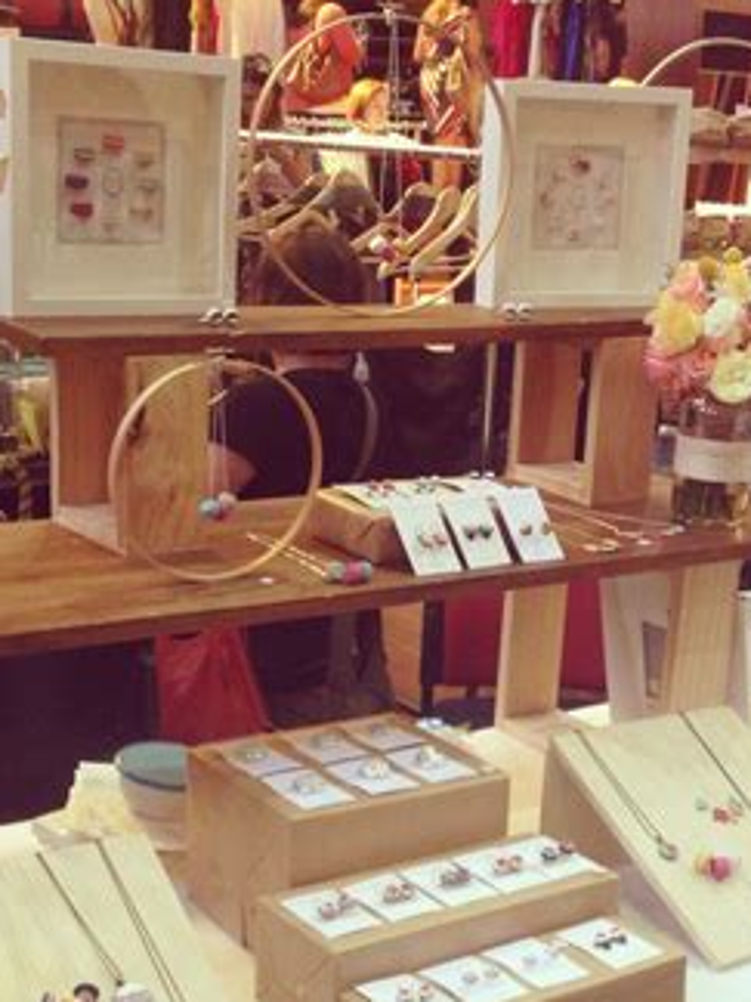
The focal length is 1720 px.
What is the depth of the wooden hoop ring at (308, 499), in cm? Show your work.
Endpoints: (214, 355), (214, 585)
Actual span ≈ 21.0 cm
Span in the image = 585 - 355 = 230 px
Depth = focal length · actual span / span in the image = 1720 · 21.0 / 230 = 157.0 cm
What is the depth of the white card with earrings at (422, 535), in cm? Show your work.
Endpoints: (409, 493), (441, 577)
Actual span ≈ 8.6 cm
Span in the image = √((441 - 409)² + (577 - 493)²) = 90 px
Depth = focal length · actual span / span in the image = 1720 · 8.6 / 90 = 164.4 cm
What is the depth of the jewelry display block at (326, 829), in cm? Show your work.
Endpoints: (193, 901), (505, 772)
Actual span ≈ 30.9 cm
Span in the image = √((505 - 193)² + (901 - 772)²) = 338 px
Depth = focal length · actual span / span in the image = 1720 · 30.9 / 338 = 157.2 cm
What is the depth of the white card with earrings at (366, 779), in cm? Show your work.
Endpoints: (326, 769), (418, 788)
Actual span ≈ 8.7 cm
Span in the image = √((418 - 326)² + (788 - 769)²) = 94 px
Depth = focal length · actual span / span in the image = 1720 · 8.7 / 94 = 159.2 cm
